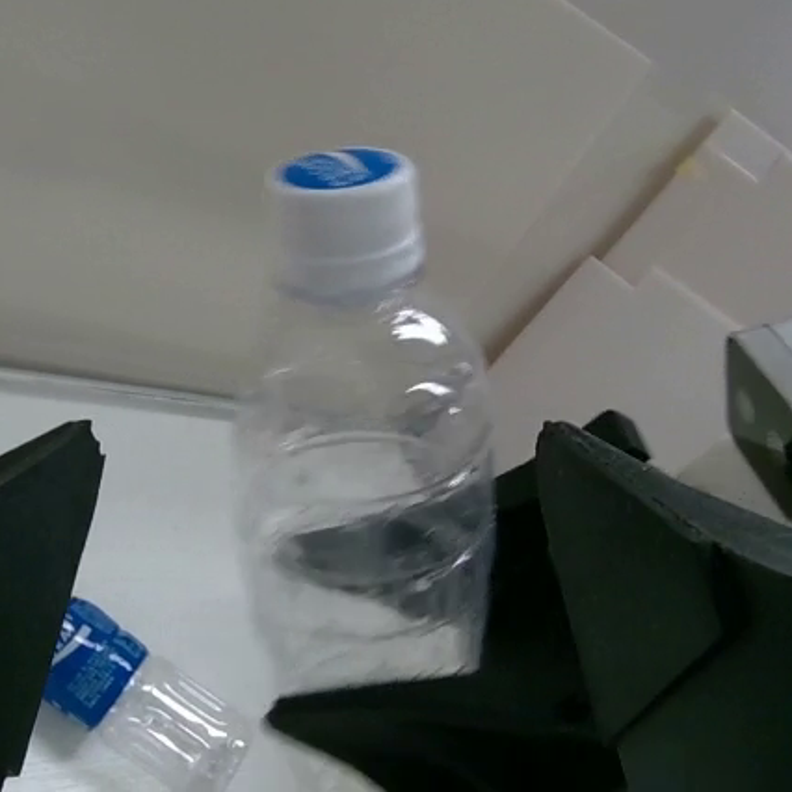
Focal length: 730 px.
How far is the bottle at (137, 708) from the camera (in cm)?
52.2
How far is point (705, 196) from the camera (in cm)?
85.1
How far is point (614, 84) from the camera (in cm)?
76.0
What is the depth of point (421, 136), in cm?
71.6
